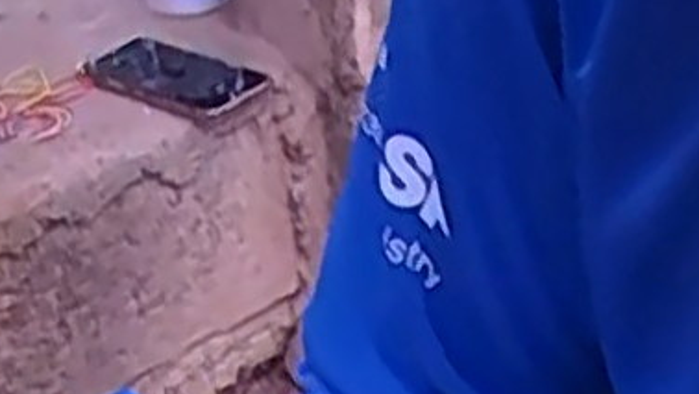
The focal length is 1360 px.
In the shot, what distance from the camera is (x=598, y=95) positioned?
0.852 ft

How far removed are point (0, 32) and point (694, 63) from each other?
3.581ft

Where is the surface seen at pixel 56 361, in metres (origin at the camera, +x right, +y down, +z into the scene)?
(-0.227, 0.128, 1.042)

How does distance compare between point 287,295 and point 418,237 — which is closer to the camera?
point 418,237

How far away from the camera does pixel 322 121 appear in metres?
1.128

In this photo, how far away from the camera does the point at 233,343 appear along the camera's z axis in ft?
3.908

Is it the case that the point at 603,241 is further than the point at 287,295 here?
No

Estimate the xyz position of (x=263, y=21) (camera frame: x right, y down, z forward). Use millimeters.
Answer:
(-71, -145, 1112)

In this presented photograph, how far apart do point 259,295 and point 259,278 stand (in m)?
0.016

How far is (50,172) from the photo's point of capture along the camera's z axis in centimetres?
100.6

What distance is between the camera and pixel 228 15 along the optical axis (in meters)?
1.202

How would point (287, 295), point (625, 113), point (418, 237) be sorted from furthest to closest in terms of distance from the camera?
1. point (287, 295)
2. point (418, 237)
3. point (625, 113)

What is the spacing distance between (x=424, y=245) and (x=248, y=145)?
775 mm

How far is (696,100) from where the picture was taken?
9.64 inches

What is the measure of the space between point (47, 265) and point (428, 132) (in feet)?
2.349

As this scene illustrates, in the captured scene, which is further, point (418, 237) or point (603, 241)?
point (418, 237)

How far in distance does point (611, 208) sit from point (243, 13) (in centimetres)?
89.3

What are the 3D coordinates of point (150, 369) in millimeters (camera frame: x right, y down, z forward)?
(-166, 143, 1128)

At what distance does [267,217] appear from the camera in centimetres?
116.2

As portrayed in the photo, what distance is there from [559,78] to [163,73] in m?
0.975

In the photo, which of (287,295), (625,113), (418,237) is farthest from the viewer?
(287,295)

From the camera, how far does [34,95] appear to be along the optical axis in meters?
1.110

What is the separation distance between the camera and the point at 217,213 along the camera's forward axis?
3.668 ft
